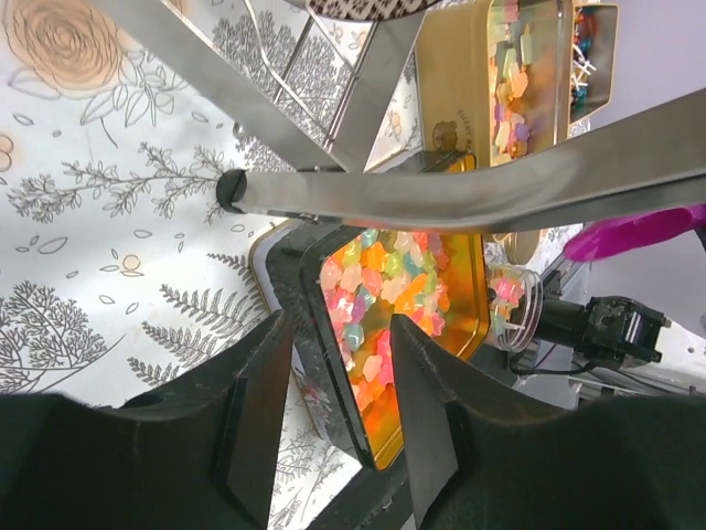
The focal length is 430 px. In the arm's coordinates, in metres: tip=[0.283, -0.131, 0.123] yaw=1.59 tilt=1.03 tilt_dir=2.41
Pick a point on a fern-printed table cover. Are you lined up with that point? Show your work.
Fern-printed table cover: at (128, 284)
Where the gripper would land if lowered straight down: (185, 276)
Gap right in the picture ≈ -0.028 m
Gap up in the picture ≈ 0.001 m
Picture right, in the arm's axes = (cos(yaw), sin(yaw)) = (cos(1.59), sin(1.59)) = (-0.019, 1.000)
Picture up, in the arm's axes = (-sin(yaw), cos(yaw)) = (-1.000, -0.019)
Move = gap right × picture right + gap up × picture up = -0.028 × (-0.019, 1.000) + 0.001 × (-1.000, -0.019) = (0.000, -0.028) m
New position = tip + move = (0.283, -0.131) + (0.000, -0.028) = (0.283, -0.159) m
Length of the move = √(0.000² + (-0.028)²) = 0.028 m
Lined up (within 0.02 m)? 0.028 ≥ 0.02, so no
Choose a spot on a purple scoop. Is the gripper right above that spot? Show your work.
Purple scoop: at (609, 237)
Where the gripper would land if lowered straight down: (185, 276)
Gap right in the picture ≈ 0.317 m
Gap up in the picture ≈ 0.002 m
Picture right, in the arm's axes = (cos(yaw), sin(yaw)) = (cos(1.59), sin(1.59)) = (-0.019, 1.000)
Picture up, in the arm's axes = (-sin(yaw), cos(yaw)) = (-1.000, -0.019)
Move = gap right × picture right + gap up × picture up = 0.317 × (-0.019, 1.000) + 0.002 × (-1.000, -0.019) = (-0.008, 0.317) m
New position = tip + move = (0.283, -0.131) + (-0.008, 0.317) = (0.275, 0.186) m
Length of the move = √((-0.008)² + 0.317²) = 0.317 m
Lined up (within 0.02 m)? 0.317 ≥ 0.02, so no
